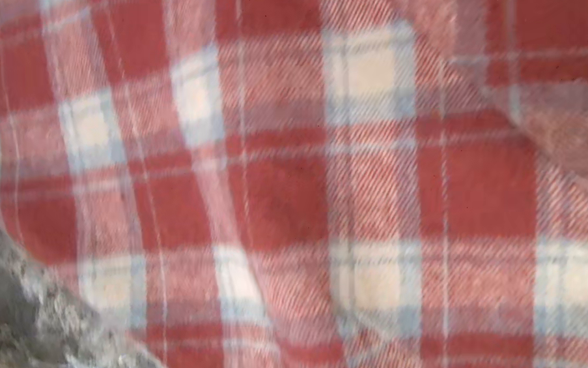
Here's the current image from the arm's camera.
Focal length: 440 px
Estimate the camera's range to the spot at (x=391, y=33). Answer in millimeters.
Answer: 202 millimeters.
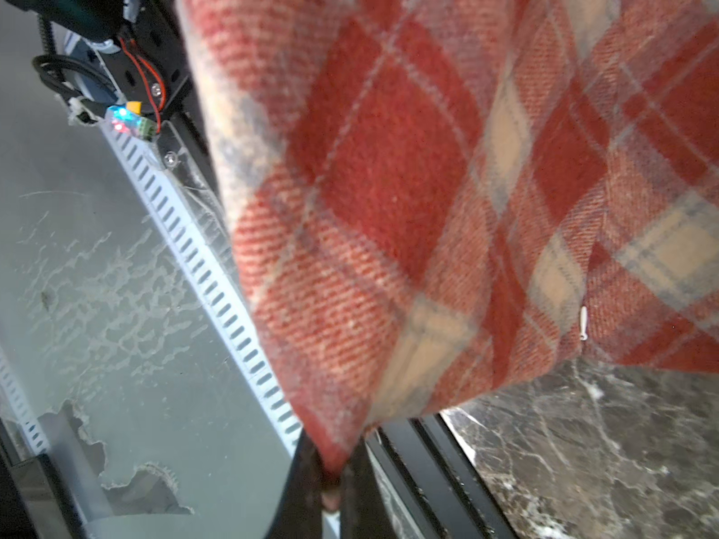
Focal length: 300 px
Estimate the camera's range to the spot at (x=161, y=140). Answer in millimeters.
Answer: 248 millimeters.
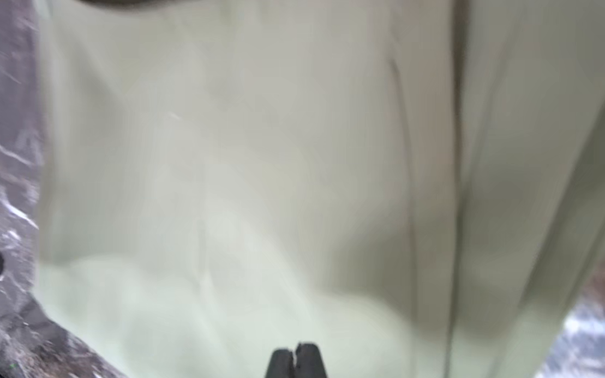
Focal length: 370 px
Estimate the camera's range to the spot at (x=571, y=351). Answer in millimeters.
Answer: 113 millimeters.
